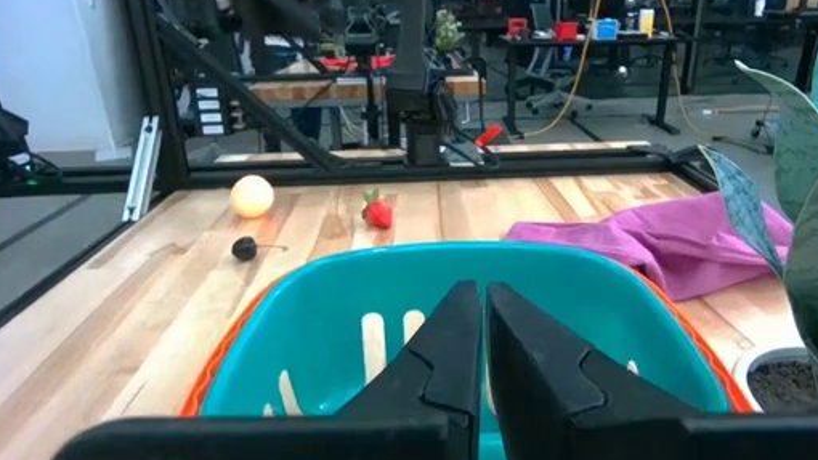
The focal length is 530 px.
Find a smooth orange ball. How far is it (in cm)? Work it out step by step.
Position in the image: (252, 191)
Opposite edges: (236, 212), (267, 181)
Apparent size = √((267 − 236)² + (212 − 181)²) = 44 px
Physical size ≈ 5.2 cm
Depth = focal length × physical size / apparent size = 530 × 5.2 / 44 = 62.6 cm
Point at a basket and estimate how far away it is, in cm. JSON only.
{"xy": [289, 367], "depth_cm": 30.2}
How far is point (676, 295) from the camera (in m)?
0.444
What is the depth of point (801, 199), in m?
0.189
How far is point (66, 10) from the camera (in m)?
3.445
